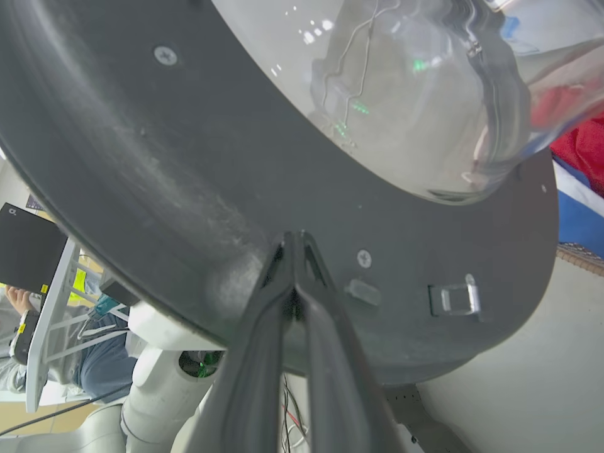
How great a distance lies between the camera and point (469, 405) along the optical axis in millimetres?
572

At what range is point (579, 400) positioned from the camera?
17.54 inches

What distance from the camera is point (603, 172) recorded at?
1.313 feet

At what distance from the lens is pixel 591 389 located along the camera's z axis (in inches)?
17.22

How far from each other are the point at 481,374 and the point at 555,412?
11.7 centimetres

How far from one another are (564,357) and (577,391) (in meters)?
0.047

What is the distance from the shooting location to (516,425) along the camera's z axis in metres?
0.505

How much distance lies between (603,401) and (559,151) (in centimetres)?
35.1

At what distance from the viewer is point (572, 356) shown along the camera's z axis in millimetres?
463

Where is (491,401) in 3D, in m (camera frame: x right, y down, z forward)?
(0.328, 0.304, 0.542)

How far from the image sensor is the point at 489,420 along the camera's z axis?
21.20 inches

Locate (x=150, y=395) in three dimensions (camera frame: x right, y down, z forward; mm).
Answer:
(-141, 157, 280)

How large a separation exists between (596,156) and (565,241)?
0.121m

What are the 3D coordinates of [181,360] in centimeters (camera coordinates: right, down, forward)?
(-11.0, 12.2, 27.8)

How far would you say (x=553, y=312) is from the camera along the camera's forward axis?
1.621ft

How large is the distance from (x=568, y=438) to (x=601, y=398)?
0.077 m

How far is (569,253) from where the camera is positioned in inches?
14.87
